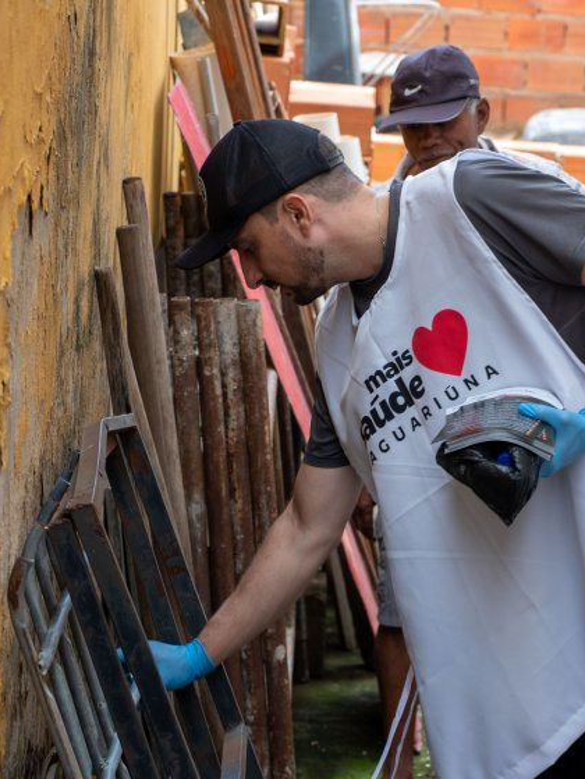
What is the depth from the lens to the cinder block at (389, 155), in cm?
928.1
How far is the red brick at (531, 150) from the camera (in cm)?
905.5
